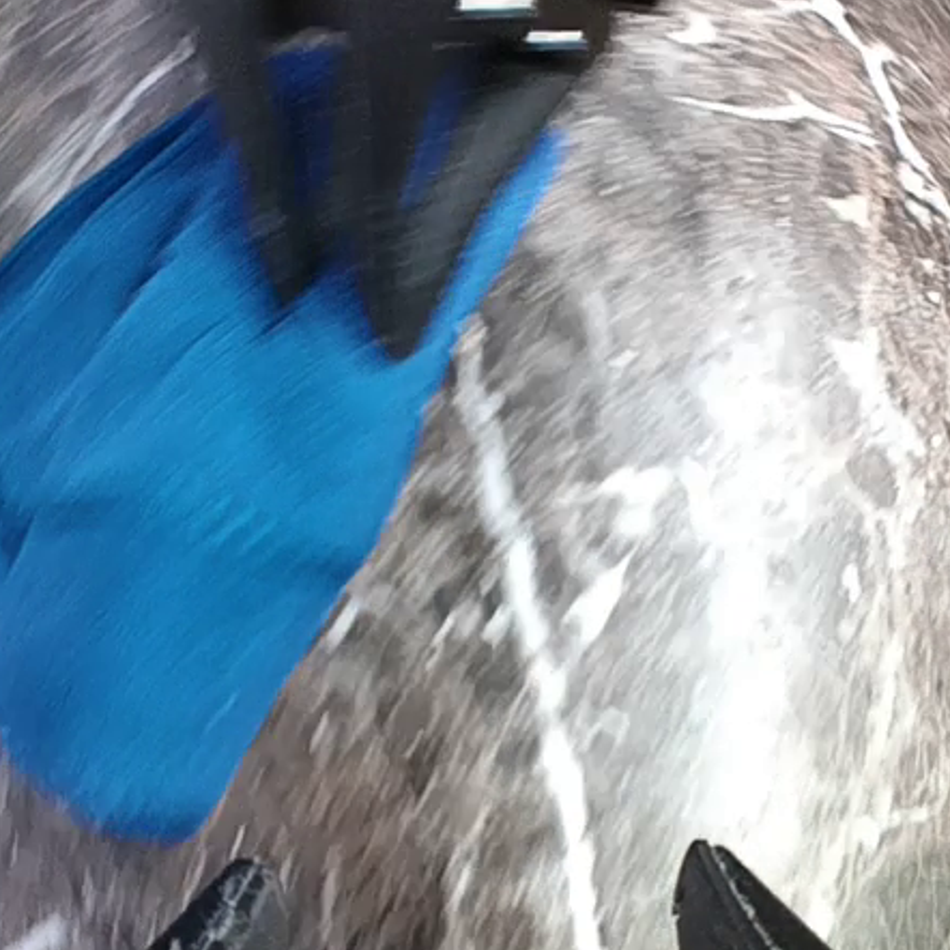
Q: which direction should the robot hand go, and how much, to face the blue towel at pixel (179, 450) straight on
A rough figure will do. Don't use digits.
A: Left by five centimetres and up by five centimetres
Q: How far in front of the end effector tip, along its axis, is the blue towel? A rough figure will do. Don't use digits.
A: Four centimetres
